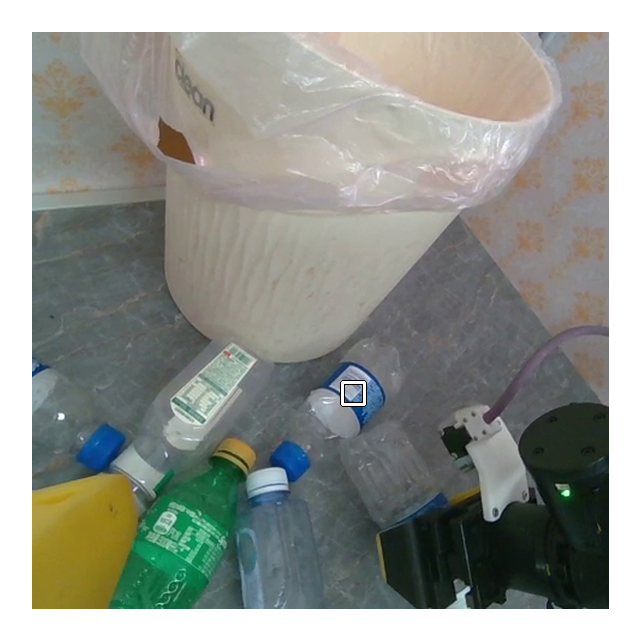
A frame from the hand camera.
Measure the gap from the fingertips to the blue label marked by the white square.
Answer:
0.324m.
